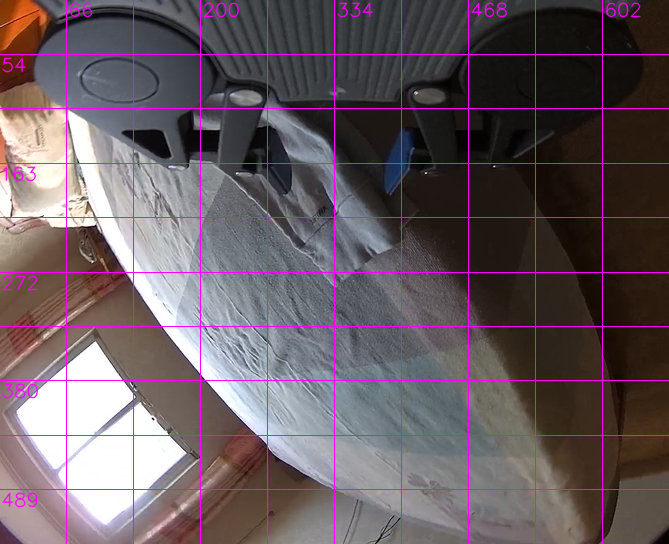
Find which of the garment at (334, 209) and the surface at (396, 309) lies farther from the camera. the surface at (396, 309)
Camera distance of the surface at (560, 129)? 6.1 cm
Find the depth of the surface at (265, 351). 46.8 cm
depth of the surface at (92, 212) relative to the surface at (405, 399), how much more 104.5 cm
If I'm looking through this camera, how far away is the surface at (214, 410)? 224.8 cm
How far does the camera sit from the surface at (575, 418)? 20.7 cm
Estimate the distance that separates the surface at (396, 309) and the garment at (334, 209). 9.4 cm
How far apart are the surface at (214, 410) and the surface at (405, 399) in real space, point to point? 250.0 cm
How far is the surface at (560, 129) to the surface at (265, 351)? 47.6 cm
